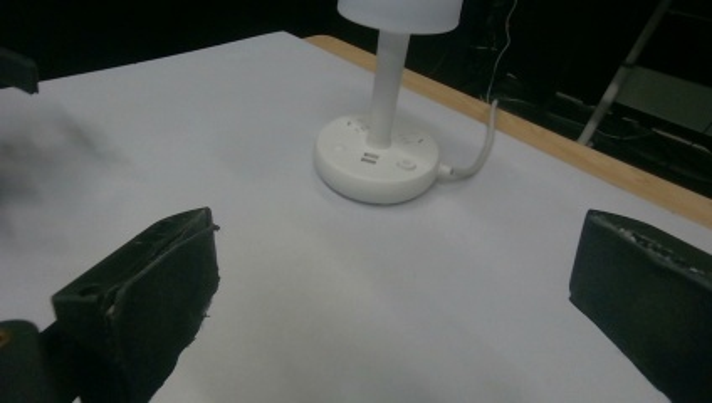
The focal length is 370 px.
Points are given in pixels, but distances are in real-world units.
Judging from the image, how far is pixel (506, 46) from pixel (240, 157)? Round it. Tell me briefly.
About 1.8 m apart.

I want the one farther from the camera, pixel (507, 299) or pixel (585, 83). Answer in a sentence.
It's pixel (585, 83).

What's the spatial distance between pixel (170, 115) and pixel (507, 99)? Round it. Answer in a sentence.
The distance is about 1.8 m.

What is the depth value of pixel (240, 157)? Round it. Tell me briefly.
About 0.4 m.

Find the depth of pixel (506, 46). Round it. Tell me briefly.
Roughly 1.8 m from the viewpoint.

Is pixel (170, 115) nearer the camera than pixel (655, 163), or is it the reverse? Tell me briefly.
Pixel (170, 115).

